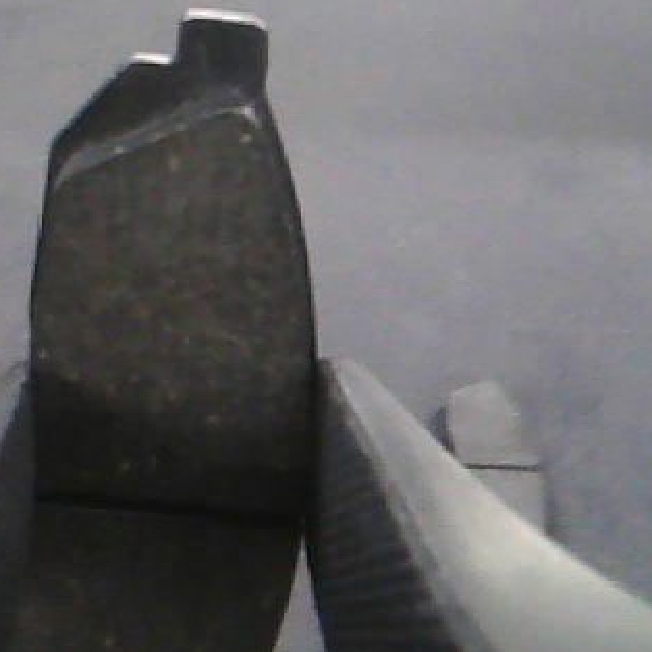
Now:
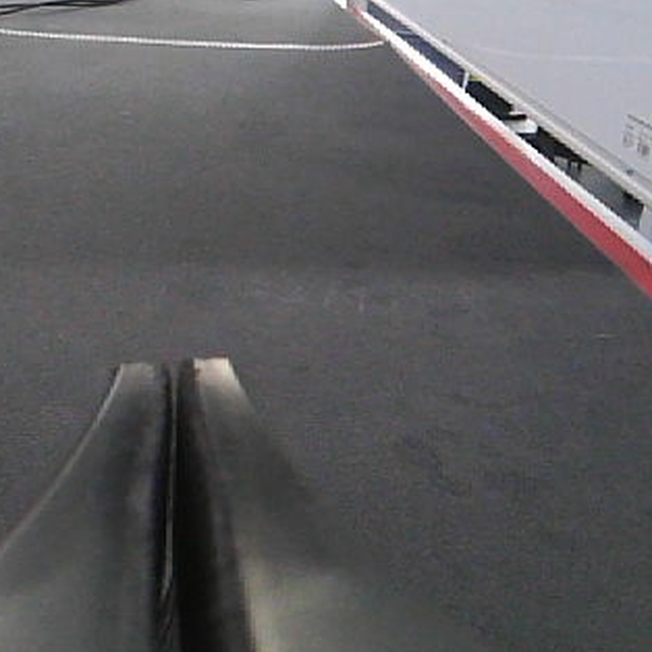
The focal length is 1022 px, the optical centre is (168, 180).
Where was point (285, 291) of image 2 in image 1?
out of view
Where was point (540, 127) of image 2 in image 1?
out of view
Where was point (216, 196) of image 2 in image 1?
[583, 45]
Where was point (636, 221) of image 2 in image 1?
out of view
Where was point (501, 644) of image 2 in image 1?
out of view
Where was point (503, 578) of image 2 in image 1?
out of view
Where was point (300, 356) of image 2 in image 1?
out of view
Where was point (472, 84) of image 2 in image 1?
out of view
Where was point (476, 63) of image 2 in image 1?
out of view
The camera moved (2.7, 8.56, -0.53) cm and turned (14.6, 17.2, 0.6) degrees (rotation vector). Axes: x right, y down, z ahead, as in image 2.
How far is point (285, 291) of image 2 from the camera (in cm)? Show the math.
In image 1: out of view, so can't triangulate
Depth: about 63.3 cm
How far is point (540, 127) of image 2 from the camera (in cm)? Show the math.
In image 1: out of view, so can't triangulate
Depth: about 97.3 cm
